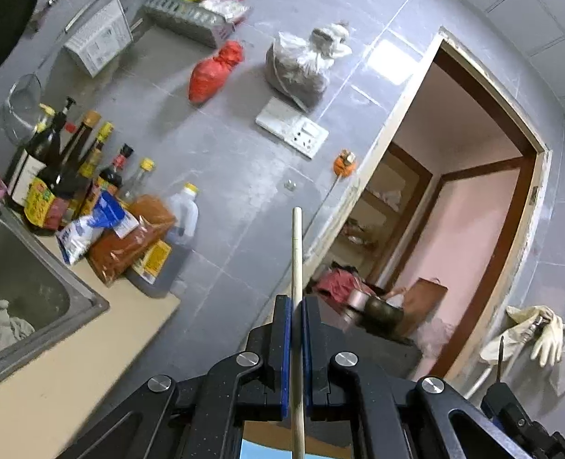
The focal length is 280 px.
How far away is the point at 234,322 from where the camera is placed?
67.5cm

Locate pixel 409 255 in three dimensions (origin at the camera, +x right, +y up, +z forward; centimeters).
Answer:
(90.2, -18.4, 187.2)

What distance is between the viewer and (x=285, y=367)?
0.246 feet

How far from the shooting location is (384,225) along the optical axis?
2168 mm

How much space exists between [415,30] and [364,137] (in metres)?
0.510

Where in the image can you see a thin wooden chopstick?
[297, 270]

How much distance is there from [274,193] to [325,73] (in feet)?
1.077

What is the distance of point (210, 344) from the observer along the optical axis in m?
0.667

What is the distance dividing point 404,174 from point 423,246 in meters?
0.678

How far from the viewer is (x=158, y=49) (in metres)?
0.627

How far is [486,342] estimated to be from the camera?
77.2 centimetres

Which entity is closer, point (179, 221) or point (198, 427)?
point (198, 427)

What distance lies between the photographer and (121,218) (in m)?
0.508

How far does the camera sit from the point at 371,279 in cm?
198.4

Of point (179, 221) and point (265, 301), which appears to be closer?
point (179, 221)

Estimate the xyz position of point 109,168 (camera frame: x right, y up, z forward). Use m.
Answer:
(-0.412, 0.145, 0.572)

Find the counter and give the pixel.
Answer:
(60, 372)

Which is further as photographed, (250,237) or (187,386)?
(250,237)

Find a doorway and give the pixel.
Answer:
(452, 220)

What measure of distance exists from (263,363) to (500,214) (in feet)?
5.251
